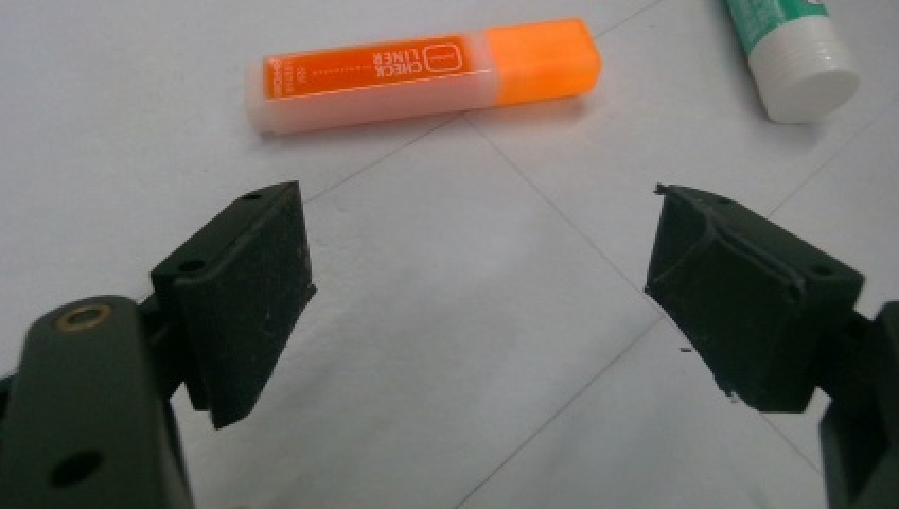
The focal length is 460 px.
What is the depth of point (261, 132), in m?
0.147
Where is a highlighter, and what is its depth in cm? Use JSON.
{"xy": [501, 66], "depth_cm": 14.7}
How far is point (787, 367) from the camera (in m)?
0.070
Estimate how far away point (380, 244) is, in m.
0.137
